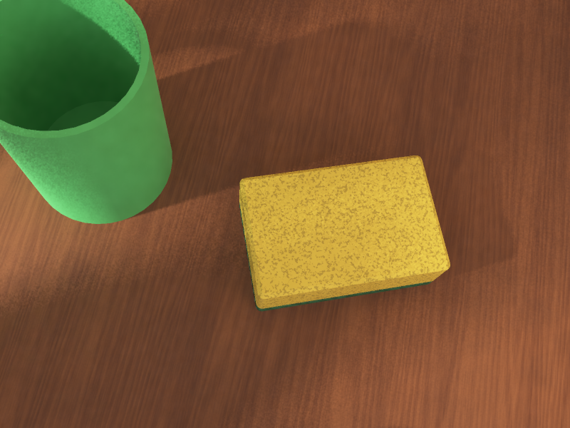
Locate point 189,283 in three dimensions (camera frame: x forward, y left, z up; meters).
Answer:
(0.310, 0.048, -0.035)

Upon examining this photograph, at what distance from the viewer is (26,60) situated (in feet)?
0.917

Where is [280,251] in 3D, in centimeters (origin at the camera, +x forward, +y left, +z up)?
(28.5, 0.2, -1.7)

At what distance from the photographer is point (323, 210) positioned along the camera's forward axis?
293mm

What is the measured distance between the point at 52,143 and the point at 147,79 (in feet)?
0.142

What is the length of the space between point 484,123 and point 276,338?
0.561 ft

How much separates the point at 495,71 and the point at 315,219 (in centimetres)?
15.9

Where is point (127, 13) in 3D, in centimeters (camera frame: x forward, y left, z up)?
(24.6, 6.2, 8.0)

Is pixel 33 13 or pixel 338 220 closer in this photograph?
pixel 33 13

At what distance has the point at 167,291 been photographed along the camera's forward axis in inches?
12.10

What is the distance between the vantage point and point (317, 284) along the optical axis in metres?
0.281

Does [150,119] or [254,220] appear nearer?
[150,119]

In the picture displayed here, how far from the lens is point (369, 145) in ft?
1.127

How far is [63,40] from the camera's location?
282 mm

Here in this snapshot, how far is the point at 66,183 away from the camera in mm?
266

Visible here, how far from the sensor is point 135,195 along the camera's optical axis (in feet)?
0.981

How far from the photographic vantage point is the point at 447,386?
302 mm

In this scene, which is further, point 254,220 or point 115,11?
point 254,220

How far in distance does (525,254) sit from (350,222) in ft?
0.344
